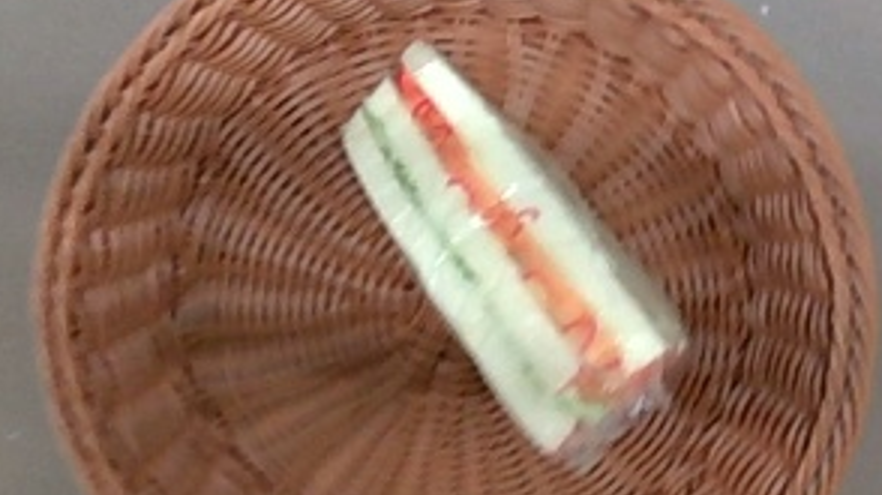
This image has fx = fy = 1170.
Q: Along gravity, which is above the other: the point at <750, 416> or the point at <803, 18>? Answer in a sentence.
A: The point at <750, 416> is higher.
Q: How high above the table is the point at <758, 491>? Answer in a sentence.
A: It's 0.042 m up.
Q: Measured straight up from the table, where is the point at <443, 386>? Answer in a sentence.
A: It's 0.015 m up.
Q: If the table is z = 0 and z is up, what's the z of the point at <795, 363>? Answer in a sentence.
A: Its height is 0.039 m.
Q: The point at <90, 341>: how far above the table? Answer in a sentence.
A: Its height is 0.041 m.
